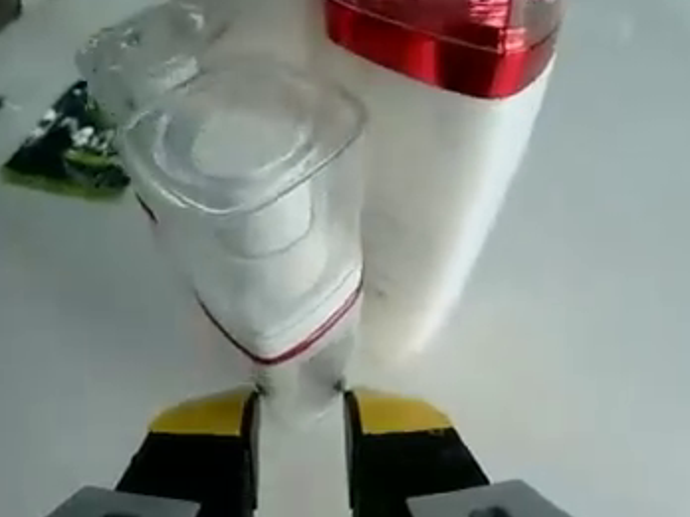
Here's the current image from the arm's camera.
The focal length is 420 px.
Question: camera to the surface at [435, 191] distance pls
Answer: 7.5 cm.

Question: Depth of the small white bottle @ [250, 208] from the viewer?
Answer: 5.6 cm.

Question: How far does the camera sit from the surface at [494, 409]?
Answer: 14.5 cm.

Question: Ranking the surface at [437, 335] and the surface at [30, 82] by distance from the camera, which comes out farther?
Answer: The surface at [30, 82].

